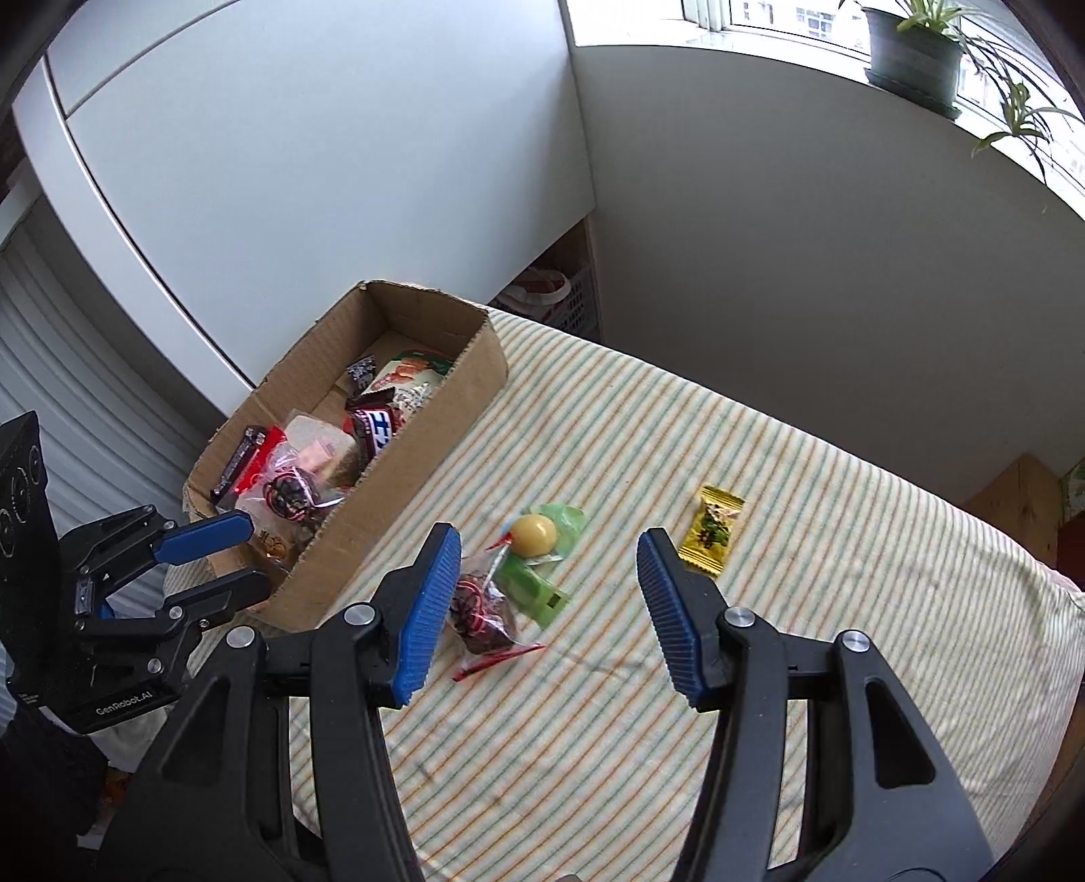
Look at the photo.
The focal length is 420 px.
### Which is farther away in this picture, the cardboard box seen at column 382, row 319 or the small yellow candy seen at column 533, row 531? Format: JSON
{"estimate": "cardboard box"}

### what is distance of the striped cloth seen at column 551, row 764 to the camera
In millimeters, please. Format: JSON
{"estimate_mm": 169}

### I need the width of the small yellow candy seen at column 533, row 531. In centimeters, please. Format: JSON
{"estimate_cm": 2.6}

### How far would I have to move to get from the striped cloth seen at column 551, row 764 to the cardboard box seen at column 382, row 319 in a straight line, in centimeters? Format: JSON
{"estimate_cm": 38.4}

